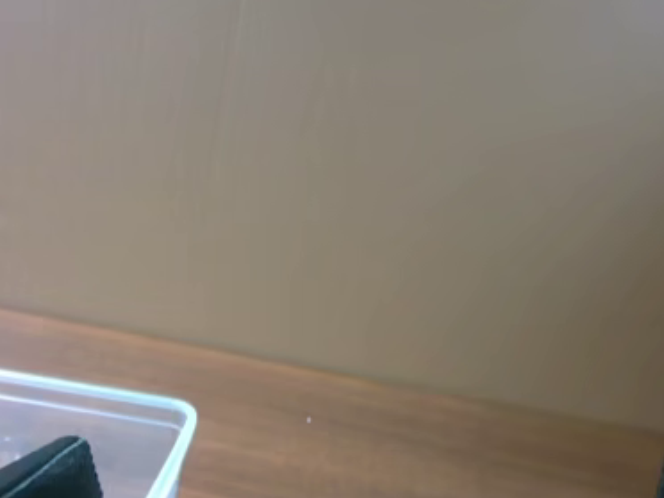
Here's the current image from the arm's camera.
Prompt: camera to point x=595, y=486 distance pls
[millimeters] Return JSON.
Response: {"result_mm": 508}

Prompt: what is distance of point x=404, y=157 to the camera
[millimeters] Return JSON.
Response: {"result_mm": 591}

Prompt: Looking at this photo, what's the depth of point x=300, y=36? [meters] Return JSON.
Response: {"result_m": 0.574}

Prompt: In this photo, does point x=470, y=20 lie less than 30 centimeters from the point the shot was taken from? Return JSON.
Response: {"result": false}

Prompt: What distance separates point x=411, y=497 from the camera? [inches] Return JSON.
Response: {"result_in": 18.2}

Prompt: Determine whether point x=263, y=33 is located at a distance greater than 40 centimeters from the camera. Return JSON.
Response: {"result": true}

